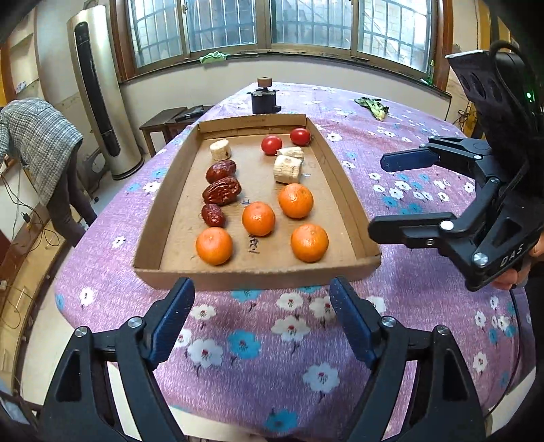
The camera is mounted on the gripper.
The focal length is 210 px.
How much farther into the scene does the surface at [230, 45] lie than the surface at [286, 167], in inches? Leave out the unit.
36.8
Which of the surface at [341, 150] and the surface at [219, 385] is the camera farther from?
surface at [341, 150]
Work out which of the surface at [150, 333] and the surface at [271, 178] is closer to the camera.
surface at [150, 333]
How far from the camera would you say the surface at [121, 335] is, in inches? Leave out the unit.
2.4
how far between the surface at [286, 167] and the surface at [150, 333]
Give it in inches. Leave out the unit.
8.4
